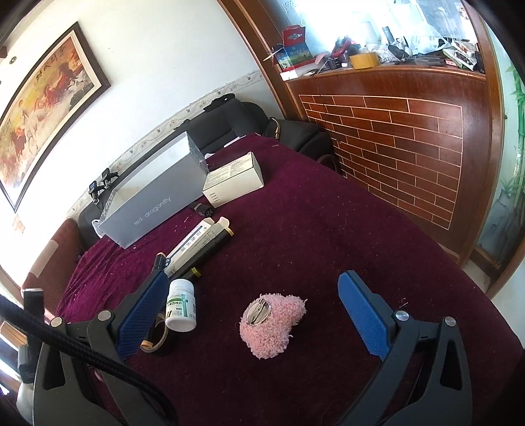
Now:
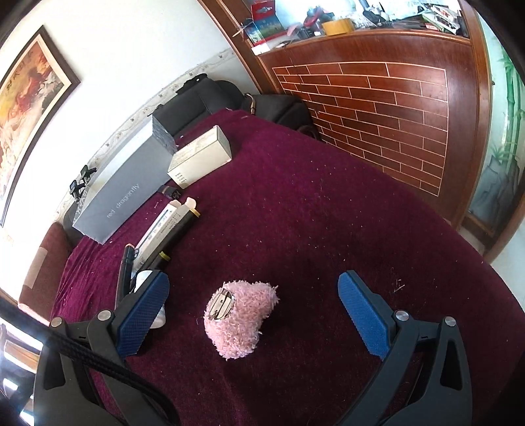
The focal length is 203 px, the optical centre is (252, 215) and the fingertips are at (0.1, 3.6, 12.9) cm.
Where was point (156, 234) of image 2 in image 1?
[189, 247]
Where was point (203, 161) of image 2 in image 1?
[237, 184]
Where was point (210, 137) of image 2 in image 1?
[246, 163]
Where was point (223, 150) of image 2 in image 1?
[257, 176]
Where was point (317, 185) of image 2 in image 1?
[342, 219]
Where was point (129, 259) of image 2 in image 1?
[160, 267]
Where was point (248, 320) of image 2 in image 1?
[282, 325]
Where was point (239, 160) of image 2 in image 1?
[271, 188]
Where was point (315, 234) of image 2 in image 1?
[338, 260]
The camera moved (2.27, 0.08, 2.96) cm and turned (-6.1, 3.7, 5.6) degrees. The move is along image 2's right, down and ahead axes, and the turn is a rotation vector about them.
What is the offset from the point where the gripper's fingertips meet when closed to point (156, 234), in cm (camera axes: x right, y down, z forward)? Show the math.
In image 1: (189, 247)
Lens distortion: too large to triangulate
Depth: about 24.8 cm
Right of the camera: about -12.8 cm
Down from the camera: about 2.5 cm
From the fingertips = (right, down, depth) - fingertips = (-12.8, 2.5, 24.8) - (0.1, 3.6, 12.9) = (-12.9, -1.1, 11.9) cm
Would closing now pinch that exact spot? no
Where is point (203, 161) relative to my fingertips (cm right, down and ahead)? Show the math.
In image 1: (237, 184)
Lens distortion: too large to triangulate
Depth: about 30.2 cm
Right of the camera: about -7.6 cm
Down from the camera: about -8.5 cm
From the fingertips = (right, down, depth) - fingertips = (-7.6, -8.5, 30.2) - (0.1, 3.6, 12.9) = (-7.7, -12.1, 17.3) cm
Would closing now pinch that exact spot? no
